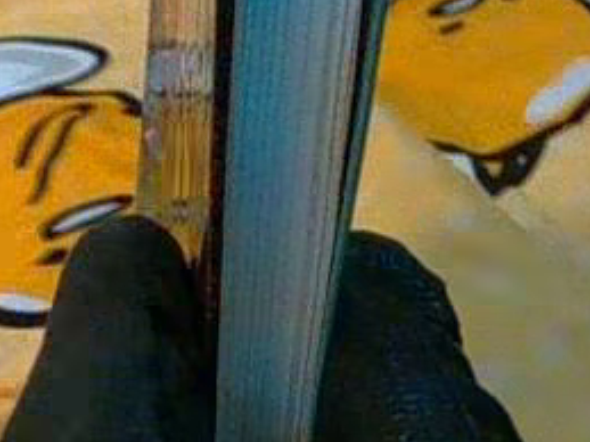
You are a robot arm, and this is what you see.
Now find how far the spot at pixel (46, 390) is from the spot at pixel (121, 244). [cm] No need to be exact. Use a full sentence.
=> Measured point to point, the spot at pixel (121, 244) and the spot at pixel (46, 390) are 2 cm apart.
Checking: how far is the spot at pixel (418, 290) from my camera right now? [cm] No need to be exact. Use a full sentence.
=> The spot at pixel (418, 290) lies at roughly 8 cm from the camera.
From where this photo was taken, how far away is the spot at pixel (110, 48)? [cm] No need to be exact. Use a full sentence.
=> Measured from the camera, the spot at pixel (110, 48) is 39 cm away.
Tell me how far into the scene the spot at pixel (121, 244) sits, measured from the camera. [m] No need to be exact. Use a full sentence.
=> The spot at pixel (121, 244) sits 0.08 m from the camera.
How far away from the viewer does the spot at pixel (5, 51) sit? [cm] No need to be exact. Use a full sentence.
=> Measured from the camera, the spot at pixel (5, 51) is 40 cm away.
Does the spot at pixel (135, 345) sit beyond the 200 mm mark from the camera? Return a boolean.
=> false
